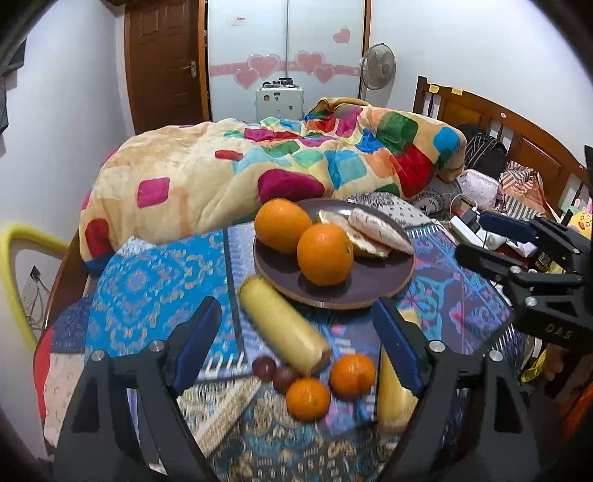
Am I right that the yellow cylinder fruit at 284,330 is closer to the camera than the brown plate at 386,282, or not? yes
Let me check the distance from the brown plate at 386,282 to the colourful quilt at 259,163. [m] ~0.381 m
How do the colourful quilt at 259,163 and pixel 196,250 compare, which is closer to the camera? Pixel 196,250, I think.
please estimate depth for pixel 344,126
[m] Maybe 0.846 m.
